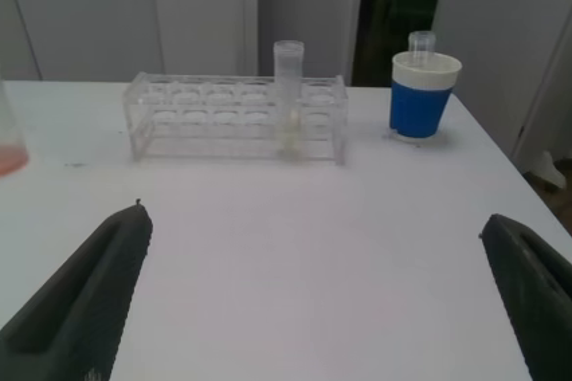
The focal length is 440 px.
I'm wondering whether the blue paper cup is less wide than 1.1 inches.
No
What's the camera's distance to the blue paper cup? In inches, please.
About 19.2 inches
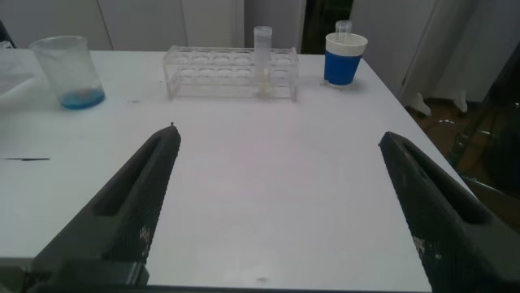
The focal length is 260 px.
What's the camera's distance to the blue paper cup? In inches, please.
About 18.9 inches
